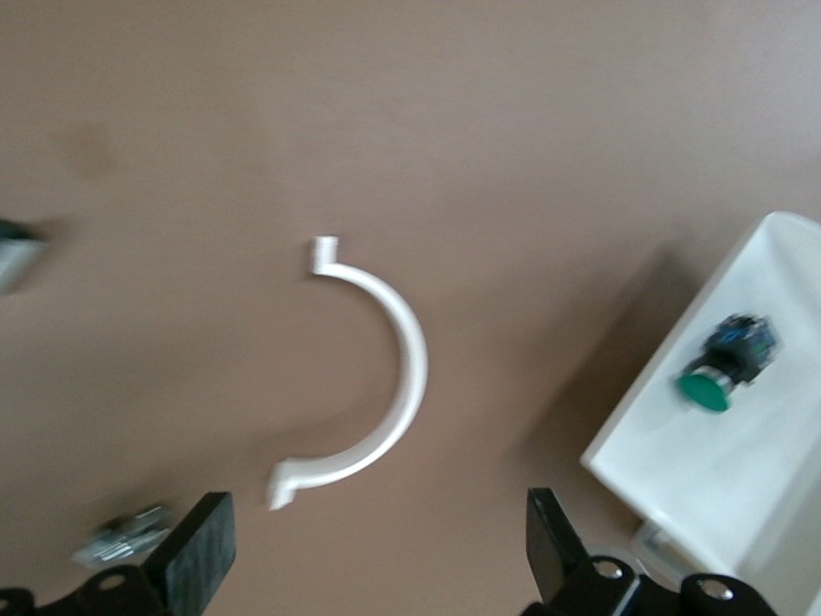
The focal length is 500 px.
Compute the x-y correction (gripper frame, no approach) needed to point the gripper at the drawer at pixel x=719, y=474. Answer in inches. 10.7 in to the right, 3.8 in down
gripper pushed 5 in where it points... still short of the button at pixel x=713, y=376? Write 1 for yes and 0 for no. 1
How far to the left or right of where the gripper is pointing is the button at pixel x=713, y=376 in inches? 9.2 in to the right
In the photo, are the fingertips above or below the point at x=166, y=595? above
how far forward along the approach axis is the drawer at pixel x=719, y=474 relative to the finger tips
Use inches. 9.9 in
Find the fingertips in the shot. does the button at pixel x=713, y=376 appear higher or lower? higher
